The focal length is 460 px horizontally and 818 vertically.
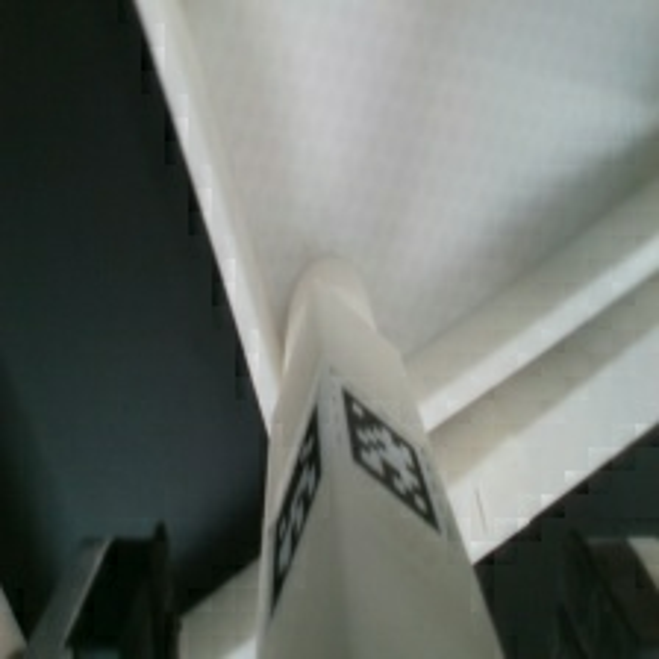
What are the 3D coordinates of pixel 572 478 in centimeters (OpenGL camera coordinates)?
(8.9, -3.2, -17.4)

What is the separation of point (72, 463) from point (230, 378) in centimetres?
6.8

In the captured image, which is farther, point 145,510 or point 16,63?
point 145,510

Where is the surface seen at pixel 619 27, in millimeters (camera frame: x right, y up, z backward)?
(105, 61, -171)

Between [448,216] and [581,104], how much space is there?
54 millimetres

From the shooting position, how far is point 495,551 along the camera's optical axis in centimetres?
21.2

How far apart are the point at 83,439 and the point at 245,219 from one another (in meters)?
0.085

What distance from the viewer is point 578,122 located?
177 millimetres

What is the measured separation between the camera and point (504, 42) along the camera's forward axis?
6.70 inches

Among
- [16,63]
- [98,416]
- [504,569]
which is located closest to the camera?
[16,63]

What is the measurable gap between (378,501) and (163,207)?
0.405 ft

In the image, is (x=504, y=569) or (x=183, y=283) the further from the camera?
(x=504, y=569)

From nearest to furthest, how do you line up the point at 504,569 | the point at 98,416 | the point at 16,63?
the point at 16,63 → the point at 98,416 → the point at 504,569

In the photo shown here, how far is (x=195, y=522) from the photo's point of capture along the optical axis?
7.92 inches

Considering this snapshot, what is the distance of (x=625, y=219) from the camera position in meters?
0.182

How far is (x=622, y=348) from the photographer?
173 mm

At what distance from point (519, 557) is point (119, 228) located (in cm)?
18.8

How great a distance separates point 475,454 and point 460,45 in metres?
0.086

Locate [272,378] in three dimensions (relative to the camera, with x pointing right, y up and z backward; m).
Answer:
(-0.022, -0.011, -0.163)

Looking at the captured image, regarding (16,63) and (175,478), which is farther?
(175,478)

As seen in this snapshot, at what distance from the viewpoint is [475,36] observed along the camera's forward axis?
0.169 meters

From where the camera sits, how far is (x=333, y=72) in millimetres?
169

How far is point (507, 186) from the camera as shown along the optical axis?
17.9 centimetres
